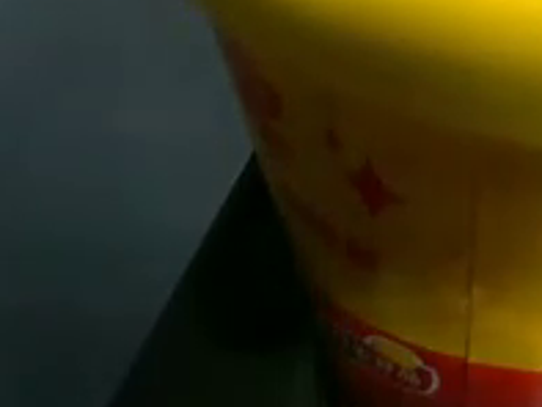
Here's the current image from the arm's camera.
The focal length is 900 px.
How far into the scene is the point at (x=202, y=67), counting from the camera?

about 0.324 m

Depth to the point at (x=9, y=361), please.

about 0.276 m

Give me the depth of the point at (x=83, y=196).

about 0.302 m

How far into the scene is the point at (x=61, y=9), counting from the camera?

about 0.347 m

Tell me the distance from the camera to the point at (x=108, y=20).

about 0.341 m

